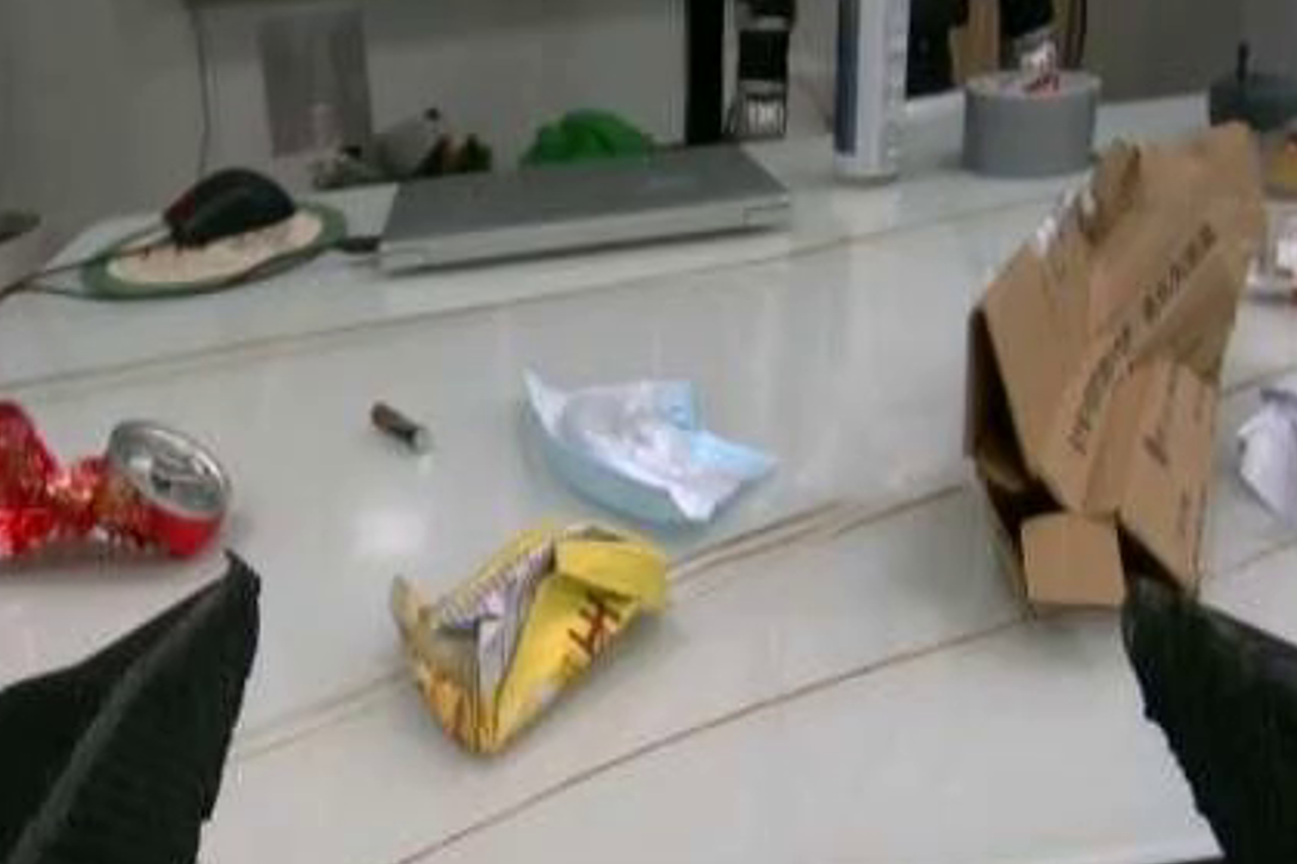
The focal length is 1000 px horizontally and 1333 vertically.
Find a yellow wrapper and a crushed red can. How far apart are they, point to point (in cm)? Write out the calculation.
Yellow wrapper: pixel (527, 627), depth: about 34.2 cm
Crushed red can: pixel (82, 487), depth: about 45.1 cm
Offset across the image: about 21.3 cm
Depth offset = 45.1 - 34.2 = 10.9 cm
Total distance = sqrt(offset across the image^2 + depth offset^2) = sqrt(21.3^2 + 10.9^2) = 23.9 cm
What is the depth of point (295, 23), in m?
1.923
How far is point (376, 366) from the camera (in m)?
0.604
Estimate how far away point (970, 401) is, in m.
0.369
